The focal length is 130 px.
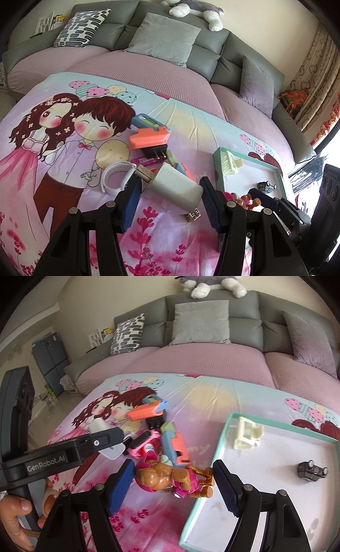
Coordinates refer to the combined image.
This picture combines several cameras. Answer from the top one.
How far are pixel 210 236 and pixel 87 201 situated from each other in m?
0.211

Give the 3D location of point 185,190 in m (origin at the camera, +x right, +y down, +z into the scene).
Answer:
(0.013, 0.034, 0.097)

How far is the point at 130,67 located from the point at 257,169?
2.058 ft

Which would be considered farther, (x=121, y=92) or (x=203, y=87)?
(x=203, y=87)

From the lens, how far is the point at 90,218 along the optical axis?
63 mm

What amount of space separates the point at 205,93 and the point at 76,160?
0.585 meters

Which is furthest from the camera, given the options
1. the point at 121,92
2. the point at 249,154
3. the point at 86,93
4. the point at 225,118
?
the point at 225,118

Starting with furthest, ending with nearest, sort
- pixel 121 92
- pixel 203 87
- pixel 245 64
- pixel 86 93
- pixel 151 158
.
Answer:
1. pixel 245 64
2. pixel 203 87
3. pixel 121 92
4. pixel 86 93
5. pixel 151 158

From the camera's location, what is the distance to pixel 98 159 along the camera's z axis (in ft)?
0.664

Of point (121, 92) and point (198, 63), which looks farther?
point (198, 63)

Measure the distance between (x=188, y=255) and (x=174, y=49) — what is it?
0.911 meters

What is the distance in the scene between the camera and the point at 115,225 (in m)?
0.061

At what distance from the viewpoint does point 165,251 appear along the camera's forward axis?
147mm

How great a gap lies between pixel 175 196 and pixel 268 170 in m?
0.425

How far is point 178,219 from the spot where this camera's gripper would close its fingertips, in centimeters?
10.3

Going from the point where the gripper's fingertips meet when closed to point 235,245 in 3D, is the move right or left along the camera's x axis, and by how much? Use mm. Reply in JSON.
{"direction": "right", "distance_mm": 32}

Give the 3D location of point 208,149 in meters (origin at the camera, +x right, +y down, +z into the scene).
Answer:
(0.098, 0.009, 0.313)

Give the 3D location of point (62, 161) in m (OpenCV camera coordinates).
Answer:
(-0.184, 0.026, 0.168)

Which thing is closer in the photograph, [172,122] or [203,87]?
[172,122]

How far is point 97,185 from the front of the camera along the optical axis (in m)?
0.174

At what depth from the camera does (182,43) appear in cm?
63.8

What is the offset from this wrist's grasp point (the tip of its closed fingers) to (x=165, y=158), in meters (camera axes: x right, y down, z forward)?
(-0.006, -0.014, 0.102)

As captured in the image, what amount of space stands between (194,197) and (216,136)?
0.290 m

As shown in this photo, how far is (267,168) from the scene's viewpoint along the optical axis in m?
0.342

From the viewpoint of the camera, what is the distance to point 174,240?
162mm

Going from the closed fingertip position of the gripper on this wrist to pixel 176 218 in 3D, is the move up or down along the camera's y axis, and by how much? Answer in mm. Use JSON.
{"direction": "down", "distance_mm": 82}

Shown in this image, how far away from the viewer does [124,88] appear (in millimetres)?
350
